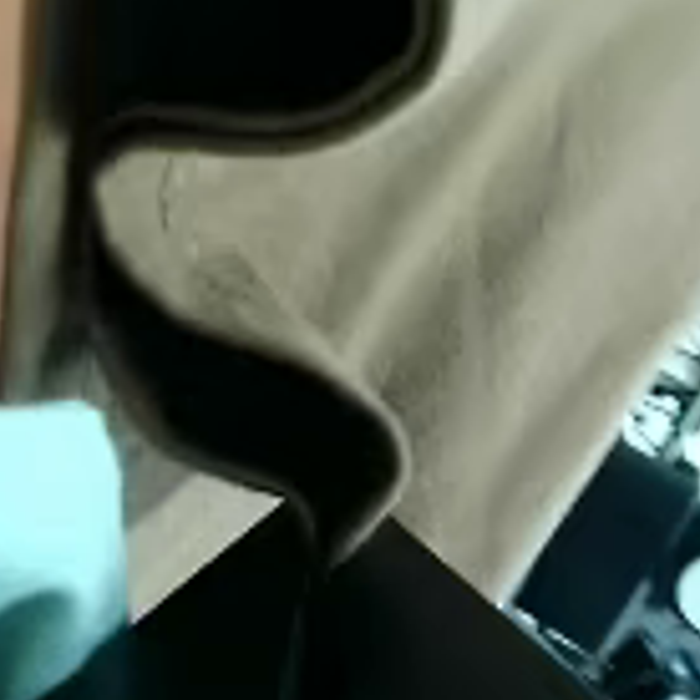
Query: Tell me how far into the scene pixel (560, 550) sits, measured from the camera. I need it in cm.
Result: Around 79.5 cm.
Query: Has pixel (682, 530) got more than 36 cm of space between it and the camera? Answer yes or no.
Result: yes
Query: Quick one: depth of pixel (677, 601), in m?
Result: 0.779 m from the camera.
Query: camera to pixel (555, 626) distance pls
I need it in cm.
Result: Roughly 82.4 cm from the viewpoint.
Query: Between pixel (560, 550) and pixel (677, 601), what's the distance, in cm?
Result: Approximately 7.8 cm.
